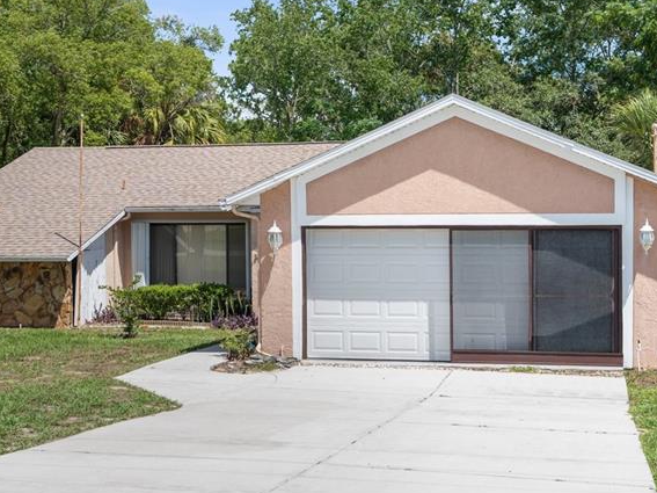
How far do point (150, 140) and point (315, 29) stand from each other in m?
8.92

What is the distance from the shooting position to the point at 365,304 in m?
14.4

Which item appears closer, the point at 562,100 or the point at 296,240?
the point at 296,240

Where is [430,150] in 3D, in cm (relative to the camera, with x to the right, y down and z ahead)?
(158, -149, 1371)

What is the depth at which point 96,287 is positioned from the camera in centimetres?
2129

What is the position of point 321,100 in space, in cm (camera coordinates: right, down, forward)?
(-26, -601, 3697)

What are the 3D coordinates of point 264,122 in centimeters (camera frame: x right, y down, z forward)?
(-273, -539, 3930)

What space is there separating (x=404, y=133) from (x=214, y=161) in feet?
34.2

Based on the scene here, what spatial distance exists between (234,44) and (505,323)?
2637 centimetres

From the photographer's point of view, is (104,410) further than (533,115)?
No

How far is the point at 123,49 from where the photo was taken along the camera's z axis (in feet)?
102

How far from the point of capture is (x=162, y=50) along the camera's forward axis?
32617mm

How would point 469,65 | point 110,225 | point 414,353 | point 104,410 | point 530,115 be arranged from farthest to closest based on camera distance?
point 469,65
point 530,115
point 110,225
point 414,353
point 104,410

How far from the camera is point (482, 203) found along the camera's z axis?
13421 millimetres

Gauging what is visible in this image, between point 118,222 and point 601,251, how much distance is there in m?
12.3

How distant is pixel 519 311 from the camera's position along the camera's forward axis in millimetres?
13585

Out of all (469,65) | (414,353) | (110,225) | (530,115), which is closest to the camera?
(414,353)

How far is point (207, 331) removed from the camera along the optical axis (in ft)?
63.3

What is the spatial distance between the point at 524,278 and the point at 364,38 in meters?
26.7

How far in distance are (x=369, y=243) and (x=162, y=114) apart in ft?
68.7

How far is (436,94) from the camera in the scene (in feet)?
130

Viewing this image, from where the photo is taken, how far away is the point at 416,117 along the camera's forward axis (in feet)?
44.0

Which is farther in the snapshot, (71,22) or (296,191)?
(71,22)
